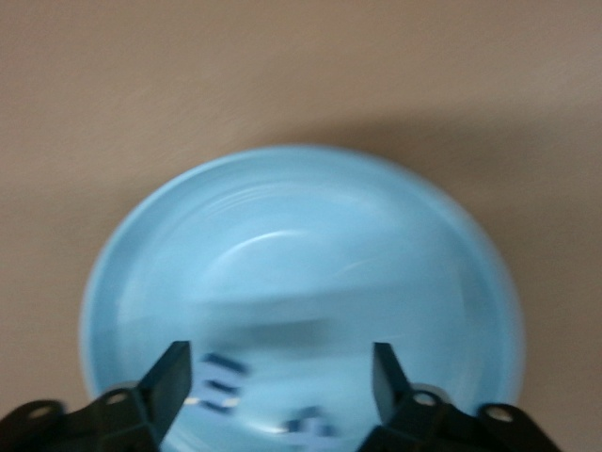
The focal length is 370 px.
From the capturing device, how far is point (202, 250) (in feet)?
0.58

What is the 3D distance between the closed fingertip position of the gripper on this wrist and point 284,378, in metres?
0.03

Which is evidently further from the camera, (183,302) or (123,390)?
(183,302)

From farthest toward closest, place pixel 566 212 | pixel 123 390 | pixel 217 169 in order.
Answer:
pixel 566 212
pixel 217 169
pixel 123 390

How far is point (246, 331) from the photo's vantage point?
0.19 meters

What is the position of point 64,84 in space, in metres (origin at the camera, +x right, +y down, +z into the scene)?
(-0.114, -0.070, 0.172)

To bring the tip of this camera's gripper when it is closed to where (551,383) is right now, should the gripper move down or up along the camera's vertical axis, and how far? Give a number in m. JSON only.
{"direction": "down", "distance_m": 0.019}

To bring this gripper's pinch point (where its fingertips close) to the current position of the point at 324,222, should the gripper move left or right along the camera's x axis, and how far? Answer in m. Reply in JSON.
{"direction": "right", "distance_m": 0.020}

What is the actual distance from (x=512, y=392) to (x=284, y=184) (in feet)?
0.53

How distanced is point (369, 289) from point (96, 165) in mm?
148

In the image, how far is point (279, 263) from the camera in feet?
0.59

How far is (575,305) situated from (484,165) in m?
0.09

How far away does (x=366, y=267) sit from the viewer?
177mm

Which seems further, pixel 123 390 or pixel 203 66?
pixel 203 66

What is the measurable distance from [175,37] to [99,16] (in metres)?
0.04

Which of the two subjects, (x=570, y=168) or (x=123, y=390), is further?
(x=570, y=168)

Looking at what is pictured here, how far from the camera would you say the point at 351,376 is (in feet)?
0.62

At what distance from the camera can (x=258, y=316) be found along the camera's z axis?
7.29 inches

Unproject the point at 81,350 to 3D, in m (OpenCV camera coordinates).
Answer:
(-0.124, 0.067, 0.201)

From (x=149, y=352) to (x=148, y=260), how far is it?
0.05m

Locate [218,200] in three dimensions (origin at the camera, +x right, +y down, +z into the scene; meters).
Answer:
(-0.039, -0.014, 0.169)

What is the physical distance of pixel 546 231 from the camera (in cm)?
17.5

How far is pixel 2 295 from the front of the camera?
197mm

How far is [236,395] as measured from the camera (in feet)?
0.63

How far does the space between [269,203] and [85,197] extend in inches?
3.76

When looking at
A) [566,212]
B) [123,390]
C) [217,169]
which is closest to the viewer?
[123,390]

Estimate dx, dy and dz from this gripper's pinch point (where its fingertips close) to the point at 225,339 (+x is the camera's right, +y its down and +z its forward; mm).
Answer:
(-30, -6, 24)
